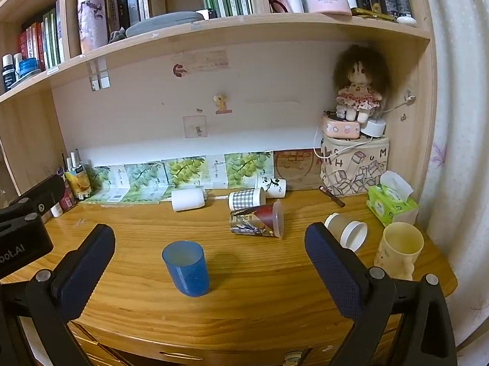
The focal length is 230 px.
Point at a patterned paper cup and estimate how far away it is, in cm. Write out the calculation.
Location: (251, 197)
Edge pixels: (228, 202), (265, 194)
Apparent size = √((265 - 228)² + (202 - 194)²) = 38 px
Real size ≈ 9.5 cm
Depth = focal length × real size / apparent size = 230 × 9.5 / 38 = 57.5 cm
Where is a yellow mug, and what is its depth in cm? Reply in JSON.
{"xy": [397, 232], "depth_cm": 31.7}
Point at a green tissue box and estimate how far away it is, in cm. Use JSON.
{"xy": [383, 202], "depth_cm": 42.1}
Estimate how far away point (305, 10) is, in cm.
34.2
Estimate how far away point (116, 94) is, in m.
0.696
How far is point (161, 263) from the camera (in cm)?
45.7
